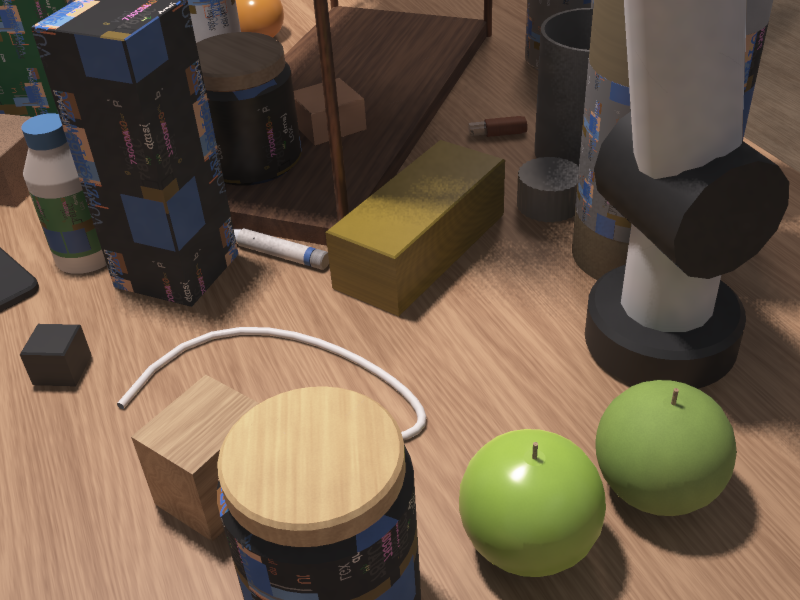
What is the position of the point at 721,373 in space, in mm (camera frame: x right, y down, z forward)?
(202, 46, 574)

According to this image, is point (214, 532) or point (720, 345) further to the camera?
point (720, 345)

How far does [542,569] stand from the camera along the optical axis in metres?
0.448

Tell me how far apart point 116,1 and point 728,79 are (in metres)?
0.373

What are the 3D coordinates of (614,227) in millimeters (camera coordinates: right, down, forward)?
(147, -50, 629)

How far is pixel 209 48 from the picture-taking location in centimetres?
72.7

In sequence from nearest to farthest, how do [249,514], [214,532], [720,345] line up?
[249,514]
[214,532]
[720,345]

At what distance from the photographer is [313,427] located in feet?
1.337

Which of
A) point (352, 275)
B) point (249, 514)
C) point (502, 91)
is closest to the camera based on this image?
point (249, 514)

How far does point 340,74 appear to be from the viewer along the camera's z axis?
90.4cm

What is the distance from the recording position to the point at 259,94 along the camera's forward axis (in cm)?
70.4

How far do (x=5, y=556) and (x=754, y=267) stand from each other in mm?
530

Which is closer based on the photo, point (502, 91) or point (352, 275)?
point (352, 275)

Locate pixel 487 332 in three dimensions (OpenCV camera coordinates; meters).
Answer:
(0.060, 0.022, 0.627)

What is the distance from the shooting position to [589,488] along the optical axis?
0.449 m

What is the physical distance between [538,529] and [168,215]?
327mm

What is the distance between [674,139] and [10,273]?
0.492m

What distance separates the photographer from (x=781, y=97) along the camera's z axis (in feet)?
7.142

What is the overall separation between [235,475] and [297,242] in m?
0.352

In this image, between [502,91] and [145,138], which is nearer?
[145,138]

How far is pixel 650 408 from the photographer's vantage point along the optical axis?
0.477 meters

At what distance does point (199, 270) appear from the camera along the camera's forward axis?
2.171 feet

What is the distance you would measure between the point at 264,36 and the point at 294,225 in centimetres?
16.0
